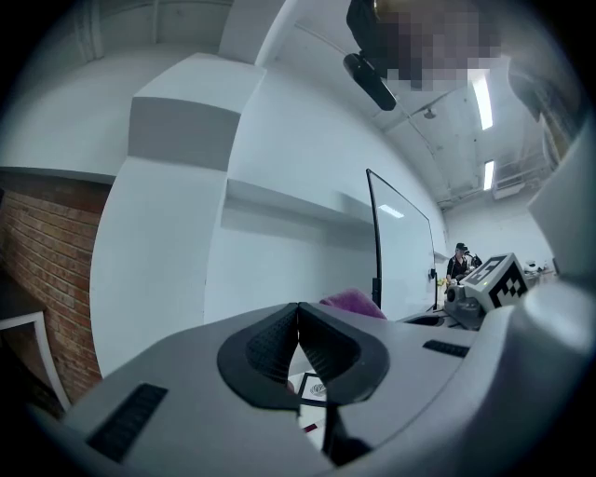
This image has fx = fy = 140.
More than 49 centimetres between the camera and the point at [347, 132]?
Yes

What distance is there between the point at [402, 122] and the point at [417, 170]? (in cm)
Around 132.4 centimetres

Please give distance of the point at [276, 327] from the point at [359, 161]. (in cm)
Around 121.1 centimetres

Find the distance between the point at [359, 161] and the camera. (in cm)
Around 97.2 centimetres

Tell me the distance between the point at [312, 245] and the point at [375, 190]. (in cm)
Around 45.4 centimetres

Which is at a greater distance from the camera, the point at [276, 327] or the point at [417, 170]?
The point at [417, 170]

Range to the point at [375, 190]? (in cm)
Around 67.0 centimetres

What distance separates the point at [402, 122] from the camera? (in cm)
Around 138.2 centimetres

